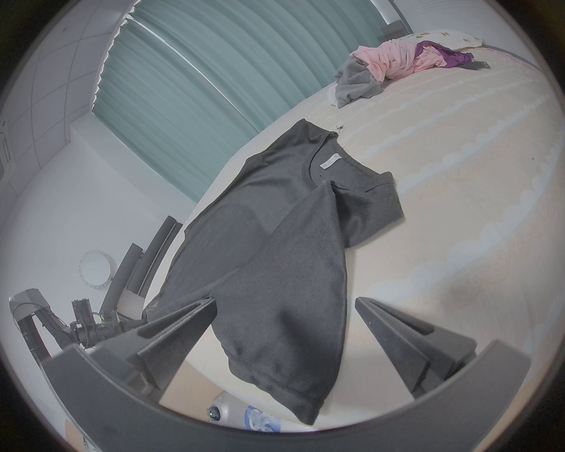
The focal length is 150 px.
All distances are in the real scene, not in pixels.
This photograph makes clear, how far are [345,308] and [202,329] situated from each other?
0.089 m

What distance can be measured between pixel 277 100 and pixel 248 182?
1.370m

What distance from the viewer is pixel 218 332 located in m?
0.138

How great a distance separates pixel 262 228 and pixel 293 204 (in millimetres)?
55

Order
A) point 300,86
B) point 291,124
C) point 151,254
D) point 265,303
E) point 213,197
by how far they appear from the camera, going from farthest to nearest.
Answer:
point 151,254
point 300,86
point 213,197
point 291,124
point 265,303

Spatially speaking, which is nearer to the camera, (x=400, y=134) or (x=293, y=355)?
(x=293, y=355)

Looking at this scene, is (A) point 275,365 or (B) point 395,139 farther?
(B) point 395,139

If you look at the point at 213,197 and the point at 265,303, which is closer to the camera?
the point at 265,303

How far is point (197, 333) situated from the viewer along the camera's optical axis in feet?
0.220

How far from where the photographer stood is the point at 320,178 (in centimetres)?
19.9

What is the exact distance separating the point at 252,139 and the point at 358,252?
133.6cm

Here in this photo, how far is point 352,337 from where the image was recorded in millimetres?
77

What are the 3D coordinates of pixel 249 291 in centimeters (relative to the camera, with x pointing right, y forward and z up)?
(-3.4, 14.8, -6.8)

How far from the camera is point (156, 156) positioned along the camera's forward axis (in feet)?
5.669

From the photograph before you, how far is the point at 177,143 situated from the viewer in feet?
5.314

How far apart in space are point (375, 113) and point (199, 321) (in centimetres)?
35.9

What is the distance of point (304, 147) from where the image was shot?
29.1 cm

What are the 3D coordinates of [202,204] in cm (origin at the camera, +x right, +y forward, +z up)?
(-43.9, 77.4, 11.8)

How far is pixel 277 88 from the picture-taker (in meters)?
1.115

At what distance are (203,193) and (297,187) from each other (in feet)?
8.111

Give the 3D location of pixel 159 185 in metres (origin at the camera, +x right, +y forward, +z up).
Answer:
(-1.924, 1.952, 0.634)

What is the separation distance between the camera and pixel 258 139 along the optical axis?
2.962ft

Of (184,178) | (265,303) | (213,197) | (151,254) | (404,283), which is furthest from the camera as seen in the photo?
(184,178)
